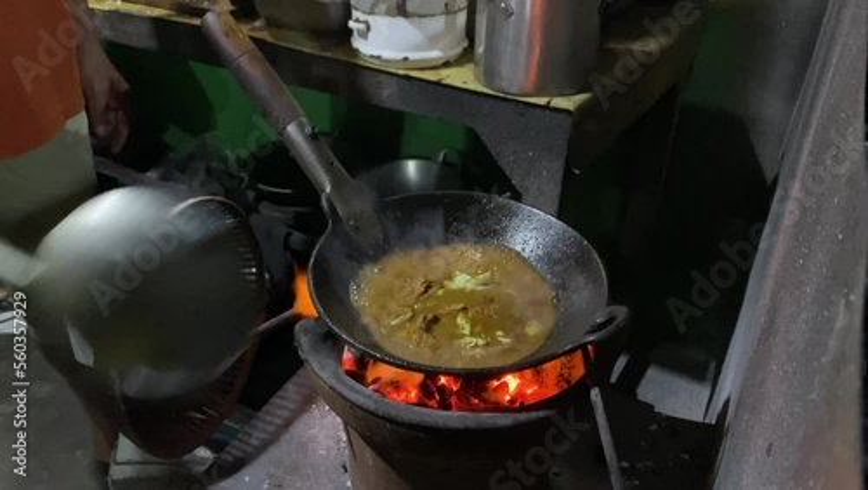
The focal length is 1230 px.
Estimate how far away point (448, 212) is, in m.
1.536
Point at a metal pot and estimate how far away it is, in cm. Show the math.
Location: (414, 176)
Opposite edges: (360, 179), (459, 174)
Span in pixels = √((459 − 360)² + (179 − 174)²) = 99 px
True span ≈ 15.5 cm
Depth = focal length × true span / span in pixels = 1230 × 15.5 / 99 = 192.6 cm
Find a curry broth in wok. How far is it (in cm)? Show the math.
Location: (455, 304)
Opposite edges: (353, 297), (554, 311)
Span in pixels = √((554 − 353)² + (311 − 297)²) = 201 px
True span ≈ 23.4 cm
Depth = focal length × true span / span in pixels = 1230 × 23.4 / 201 = 143.2 cm
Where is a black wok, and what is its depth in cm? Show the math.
Location: (417, 228)
Opposite edges: (202, 23), (601, 339)
Span in pixels = √((601 − 202)² + (339 − 23)²) = 509 px
True span ≈ 61.9 cm
Depth = focal length × true span / span in pixels = 1230 × 61.9 / 509 = 149.6 cm
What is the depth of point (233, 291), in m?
1.649
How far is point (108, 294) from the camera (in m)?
1.526
